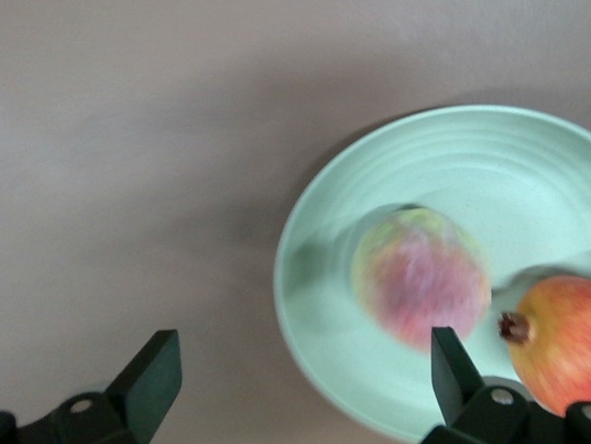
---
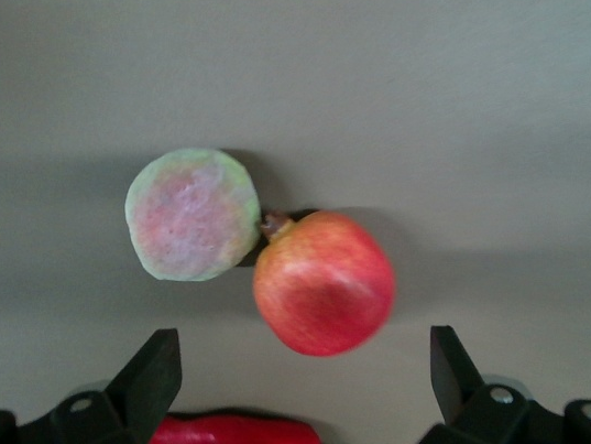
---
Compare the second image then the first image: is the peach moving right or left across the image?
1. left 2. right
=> 2
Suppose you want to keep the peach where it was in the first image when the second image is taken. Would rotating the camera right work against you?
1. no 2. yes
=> 2
